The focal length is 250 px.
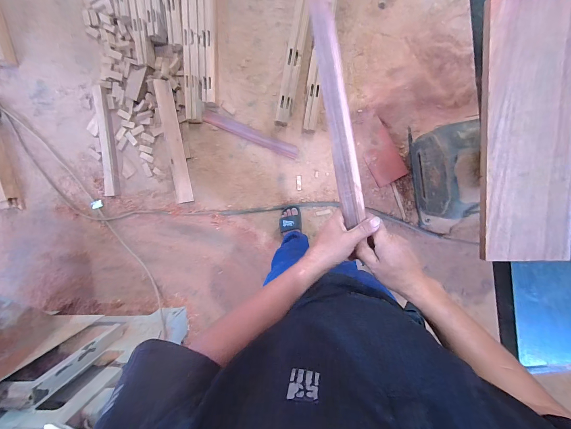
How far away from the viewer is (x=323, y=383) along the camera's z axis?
215mm

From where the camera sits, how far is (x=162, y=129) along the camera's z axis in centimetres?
126.8

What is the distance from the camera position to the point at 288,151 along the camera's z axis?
4.183 ft

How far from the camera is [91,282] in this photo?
146.4 cm

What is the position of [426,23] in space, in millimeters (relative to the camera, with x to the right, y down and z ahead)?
(661, -895, 1154)

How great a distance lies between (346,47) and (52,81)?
5.120 feet

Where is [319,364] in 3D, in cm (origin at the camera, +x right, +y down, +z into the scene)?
(3.3, 14.4, 23.7)

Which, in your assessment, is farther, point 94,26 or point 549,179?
point 94,26

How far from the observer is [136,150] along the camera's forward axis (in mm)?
1311

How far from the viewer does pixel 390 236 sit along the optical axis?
0.40m

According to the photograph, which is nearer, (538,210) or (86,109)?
(538,210)

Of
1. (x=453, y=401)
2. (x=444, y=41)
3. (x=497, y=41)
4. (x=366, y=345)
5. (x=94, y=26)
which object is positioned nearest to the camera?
(x=453, y=401)

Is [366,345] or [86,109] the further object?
[86,109]

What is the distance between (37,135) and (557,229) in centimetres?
213.8

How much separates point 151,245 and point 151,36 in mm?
1054

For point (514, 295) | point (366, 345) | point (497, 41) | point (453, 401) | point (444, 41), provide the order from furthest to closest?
point (444, 41)
point (514, 295)
point (497, 41)
point (366, 345)
point (453, 401)

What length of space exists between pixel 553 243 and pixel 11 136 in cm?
223.9

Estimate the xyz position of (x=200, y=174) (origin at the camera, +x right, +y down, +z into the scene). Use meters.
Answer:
(-0.454, -0.215, 1.317)

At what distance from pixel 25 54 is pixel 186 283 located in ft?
4.80

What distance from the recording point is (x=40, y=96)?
133.4 cm

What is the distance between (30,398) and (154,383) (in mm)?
864

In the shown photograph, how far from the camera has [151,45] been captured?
3.954 ft

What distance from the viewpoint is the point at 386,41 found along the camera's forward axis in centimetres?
121.4
